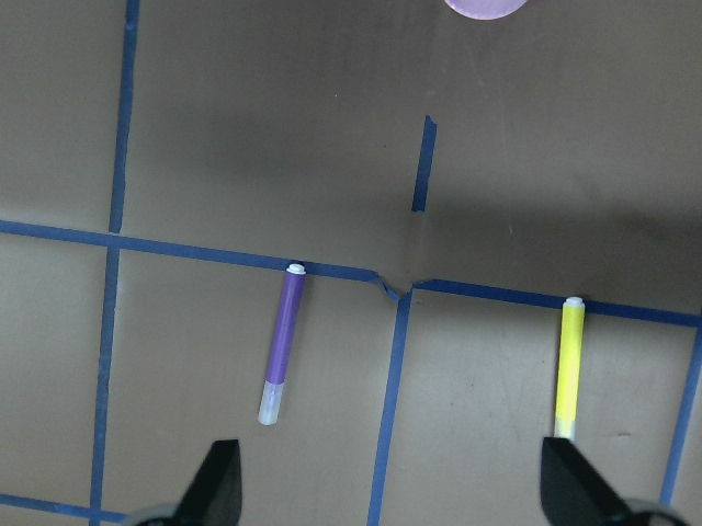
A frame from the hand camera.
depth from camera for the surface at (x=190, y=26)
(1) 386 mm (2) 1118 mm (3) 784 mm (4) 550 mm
1
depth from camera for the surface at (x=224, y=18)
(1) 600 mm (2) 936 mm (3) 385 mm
3
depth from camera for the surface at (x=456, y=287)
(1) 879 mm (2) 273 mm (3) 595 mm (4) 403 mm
4
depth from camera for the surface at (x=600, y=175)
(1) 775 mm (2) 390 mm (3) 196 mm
2
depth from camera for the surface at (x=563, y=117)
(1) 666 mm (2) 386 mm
2
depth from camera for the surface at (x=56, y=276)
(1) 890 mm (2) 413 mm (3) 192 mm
2
